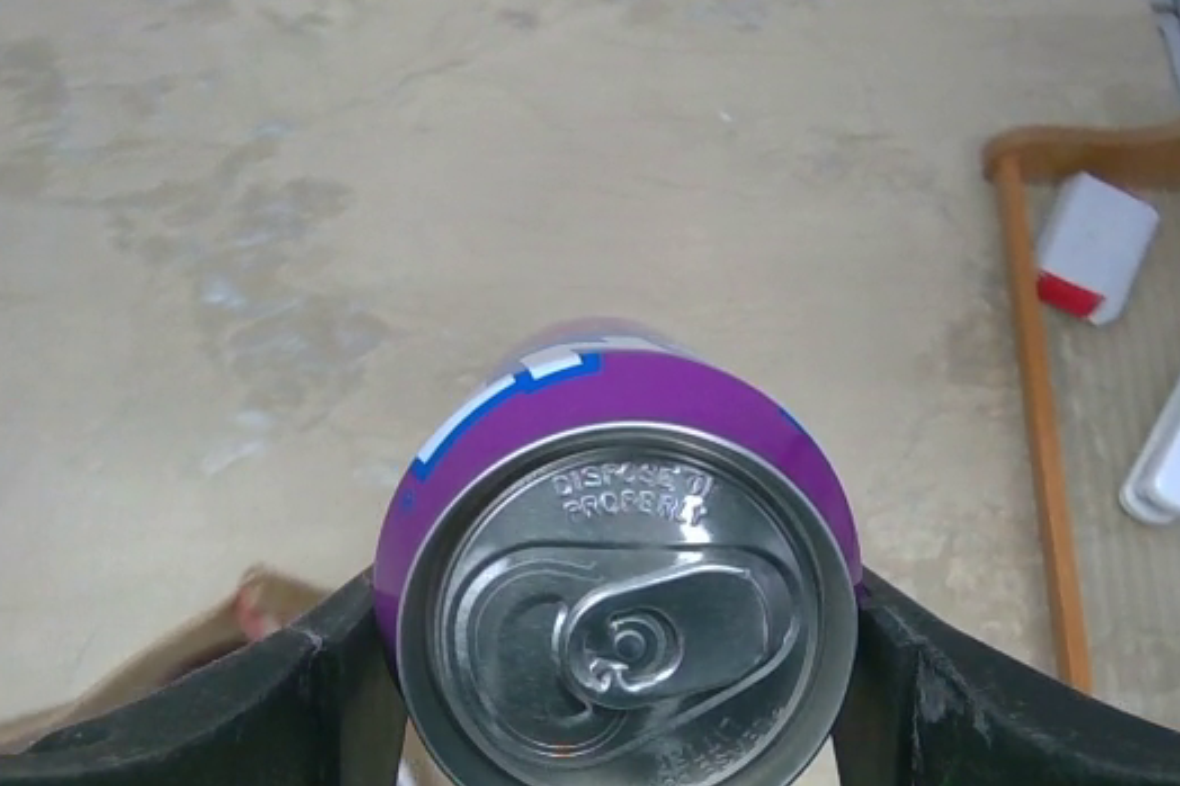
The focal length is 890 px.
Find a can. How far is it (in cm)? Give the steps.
Location: (618, 559)
Endpoints: (446, 422), (796, 773)
Apparent size = sqrt((796 - 446)**2 + (773 - 422)**2) = 496 px
Physical size ~ 6.5 cm
Distance = focal length * physical size / apparent size = 890 * 6.5 / 496 = 11.7 cm
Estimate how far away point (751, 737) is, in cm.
11.4
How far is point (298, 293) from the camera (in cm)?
46.8
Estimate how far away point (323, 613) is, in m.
0.116
